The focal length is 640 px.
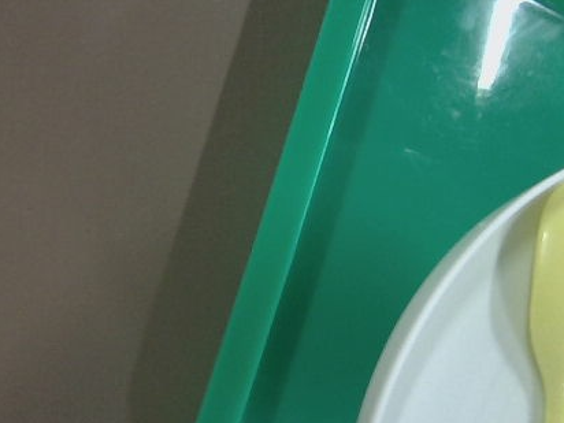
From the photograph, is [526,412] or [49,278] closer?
[526,412]

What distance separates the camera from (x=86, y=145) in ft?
0.726

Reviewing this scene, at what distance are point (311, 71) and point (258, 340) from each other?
3.51 inches

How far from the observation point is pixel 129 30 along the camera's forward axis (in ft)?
0.724

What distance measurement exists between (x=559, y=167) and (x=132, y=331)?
189mm

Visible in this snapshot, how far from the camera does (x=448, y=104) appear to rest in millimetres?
255

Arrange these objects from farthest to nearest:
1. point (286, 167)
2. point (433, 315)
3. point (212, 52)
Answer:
point (212, 52), point (286, 167), point (433, 315)

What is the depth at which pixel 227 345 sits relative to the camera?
0.206 m

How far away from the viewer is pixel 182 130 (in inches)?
9.02

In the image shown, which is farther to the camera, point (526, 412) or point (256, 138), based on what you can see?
point (256, 138)

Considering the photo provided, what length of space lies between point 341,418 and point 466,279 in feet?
0.376

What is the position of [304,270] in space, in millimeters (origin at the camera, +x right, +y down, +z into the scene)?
(9, 23, 245)

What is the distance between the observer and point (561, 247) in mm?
163

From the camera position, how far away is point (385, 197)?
25.2 centimetres

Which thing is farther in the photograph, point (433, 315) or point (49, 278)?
point (49, 278)

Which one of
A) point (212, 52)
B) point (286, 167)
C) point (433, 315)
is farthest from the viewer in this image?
point (212, 52)

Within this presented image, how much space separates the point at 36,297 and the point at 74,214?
31 mm

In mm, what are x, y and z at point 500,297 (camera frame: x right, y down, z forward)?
(57, 23, 166)

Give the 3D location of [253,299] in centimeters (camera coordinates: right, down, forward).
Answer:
(-0.9, 2.8, 20.7)

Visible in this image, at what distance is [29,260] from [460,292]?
0.144 meters

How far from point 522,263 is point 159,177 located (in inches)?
4.98

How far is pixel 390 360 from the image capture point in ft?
0.512

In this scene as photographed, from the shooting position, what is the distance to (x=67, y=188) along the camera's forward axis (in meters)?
0.221
